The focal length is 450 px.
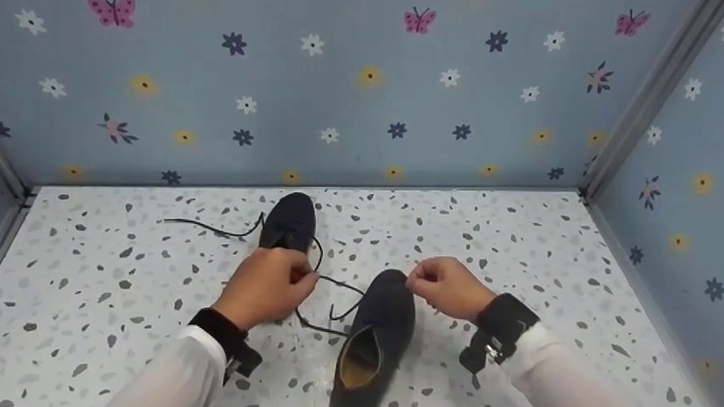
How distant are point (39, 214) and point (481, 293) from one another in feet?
2.55

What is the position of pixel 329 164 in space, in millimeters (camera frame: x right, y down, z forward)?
(-67, -80, 927)

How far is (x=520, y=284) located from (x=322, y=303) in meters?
0.36

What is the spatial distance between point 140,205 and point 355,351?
1.675 feet

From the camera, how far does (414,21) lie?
2.415 feet

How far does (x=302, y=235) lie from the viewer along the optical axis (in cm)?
75.5

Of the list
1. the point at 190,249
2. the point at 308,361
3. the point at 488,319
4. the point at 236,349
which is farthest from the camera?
the point at 190,249

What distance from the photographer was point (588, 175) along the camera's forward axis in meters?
1.02

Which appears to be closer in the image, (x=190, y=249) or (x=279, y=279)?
(x=279, y=279)

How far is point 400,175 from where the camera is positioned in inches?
37.96

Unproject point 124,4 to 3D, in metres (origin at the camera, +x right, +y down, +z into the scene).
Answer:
(-0.349, -0.293, 0.679)

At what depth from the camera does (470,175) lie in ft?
3.25

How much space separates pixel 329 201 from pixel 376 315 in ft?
1.08

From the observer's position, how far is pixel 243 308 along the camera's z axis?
1.638ft

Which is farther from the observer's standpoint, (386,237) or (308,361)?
(386,237)

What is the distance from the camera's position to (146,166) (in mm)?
890

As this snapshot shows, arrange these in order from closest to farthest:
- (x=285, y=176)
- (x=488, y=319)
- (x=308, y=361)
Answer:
(x=488, y=319) < (x=308, y=361) < (x=285, y=176)

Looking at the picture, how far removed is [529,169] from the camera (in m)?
1.00

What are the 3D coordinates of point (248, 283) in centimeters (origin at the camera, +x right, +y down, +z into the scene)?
(-13.0, 9.3, 51.5)

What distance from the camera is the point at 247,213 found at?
864 mm

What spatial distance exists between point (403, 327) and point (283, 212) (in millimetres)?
295

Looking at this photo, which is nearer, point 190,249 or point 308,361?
point 308,361

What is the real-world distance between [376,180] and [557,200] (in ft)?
1.31
